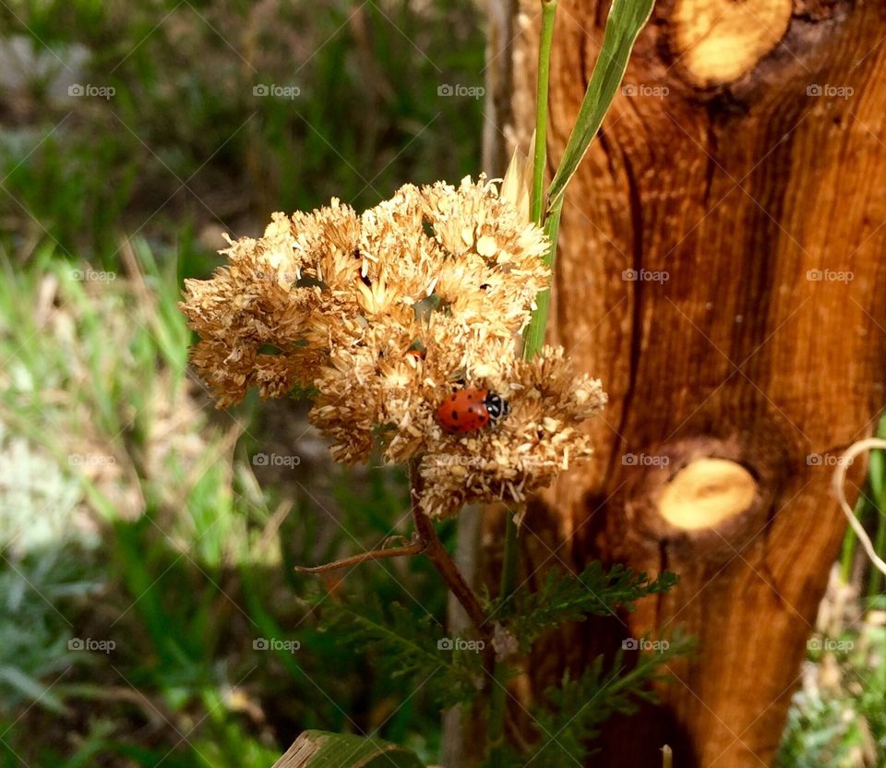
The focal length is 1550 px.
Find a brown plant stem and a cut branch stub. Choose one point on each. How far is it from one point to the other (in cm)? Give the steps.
Brown plant stem: at (442, 555), depth ≈ 15.0 cm
Cut branch stub: at (700, 497), depth ≈ 19.1 cm
Gap across the image ≈ 3.2 cm
Depth gap = 19.1 - 15.0 = 4.1 cm
Total distance = sqrt(gap across the image^2 + depth gap^2) = sqrt(3.2^2 + 4.1^2) = 5.2 cm
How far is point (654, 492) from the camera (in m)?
0.190
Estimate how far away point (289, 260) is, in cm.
14.2
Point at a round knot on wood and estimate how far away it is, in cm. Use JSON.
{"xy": [706, 494], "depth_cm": 19.1}
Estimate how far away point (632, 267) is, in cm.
18.0
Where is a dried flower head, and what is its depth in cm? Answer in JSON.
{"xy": [400, 335], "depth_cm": 13.8}
